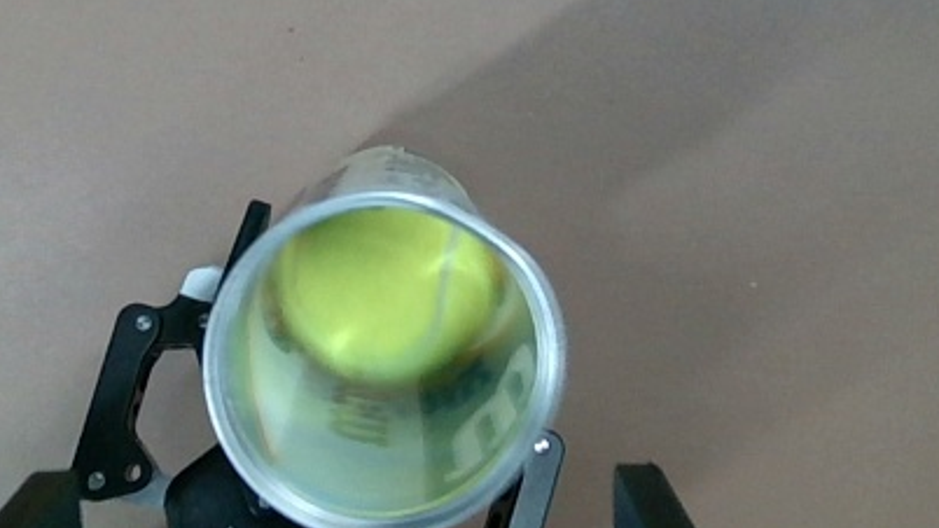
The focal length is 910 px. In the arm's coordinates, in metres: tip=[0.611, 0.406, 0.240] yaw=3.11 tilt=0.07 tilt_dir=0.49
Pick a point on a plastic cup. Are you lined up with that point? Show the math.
Plastic cup: at (386, 349)
Where the gripper would land: (376, 364)
Offset right in the picture ~ 0.003 m
Offset up in the picture ~ 0.004 m
Picture right, in the arm's axes = (cos(yaw), sin(yaw)) = (cos(3.11), sin(3.11)) = (-1.000, 0.032)
Picture up, in the arm's axes = (-sin(yaw), cos(yaw)) = (-0.032, -1.000)
Move = offset right * picture right + offset up * picture up = 0.003 * (-1.000, 0.032) + 0.004 * (-0.032, -1.000) = (-0.003, -0.004) m
Target = tip + move = (0.611, 0.406) + (-0.003, -0.004) = (0.608, 0.402) m
Length of the move = sqrt((-0.003)**2 + (-0.004)**2) = 0.005 m
Lined up (within 0.02 m)? 0.005 < 0.02, so yes
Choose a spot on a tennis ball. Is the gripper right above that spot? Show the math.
Tennis ball: at (386, 290)
Where the gripper would land: (376, 364)
Offset right in the picture ~ 0.002 m
Offset up in the picture ~ 0.018 m
Picture right, in the arm's axes = (cos(yaw), sin(yaw)) = (cos(3.11), sin(3.11)) = (-1.000, 0.032)
Picture up, in the arm's axes = (-sin(yaw), cos(yaw)) = (-0.032, -1.000)
Move = offset right * picture right + offset up * picture up = 0.002 * (-1.000, 0.032) + 0.018 * (-0.032, -1.000) = (-0.003, -0.018) m
Target = tip + move = (0.611, 0.406) + (-0.003, -0.018) = (0.608, 0.388) m
Length of the move = sqrt((-0.003)**2 + (-0.018)**2) = 0.018 m
Lined up (within 0.02 m)? 0.018 < 0.02, so yes
